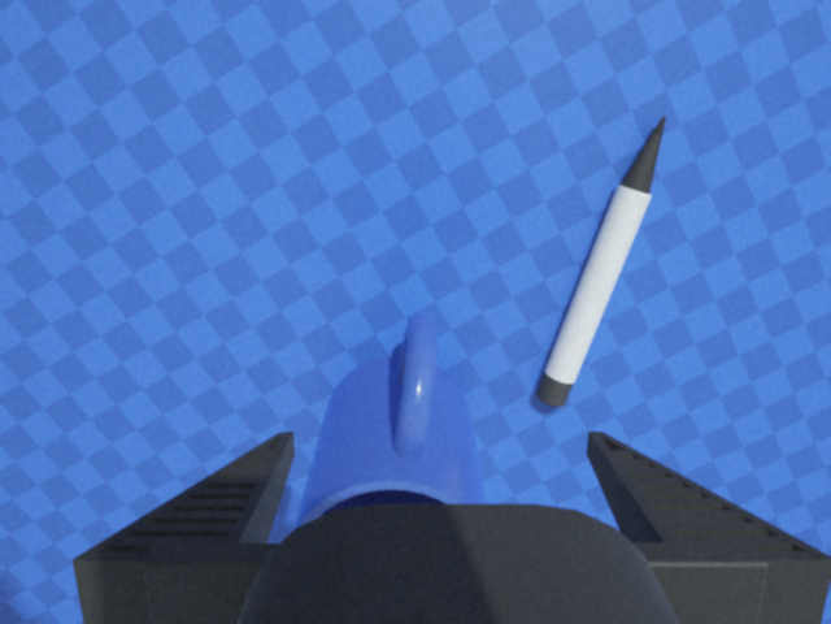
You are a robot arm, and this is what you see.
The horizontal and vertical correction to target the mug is 2.1 centimeters to the left and 2.1 centimeters down.
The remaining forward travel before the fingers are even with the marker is 9.6 centimeters.
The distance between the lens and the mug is 20.8 centimeters.
